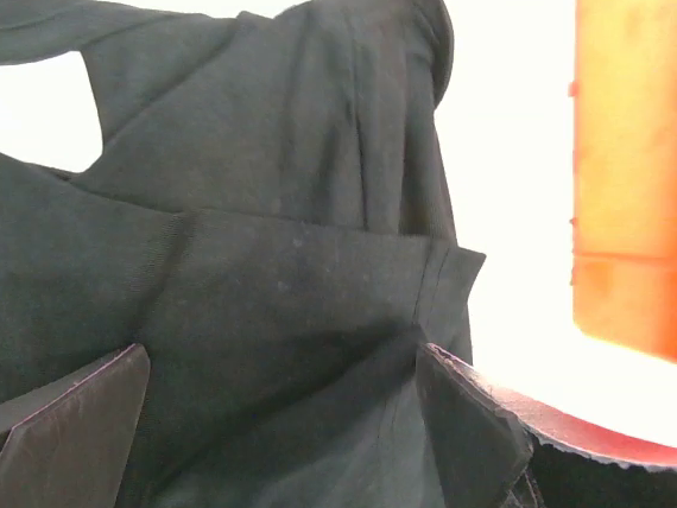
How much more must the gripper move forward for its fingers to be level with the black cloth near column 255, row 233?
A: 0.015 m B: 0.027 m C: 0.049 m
B
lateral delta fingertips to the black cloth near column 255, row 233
0.007 m to the left
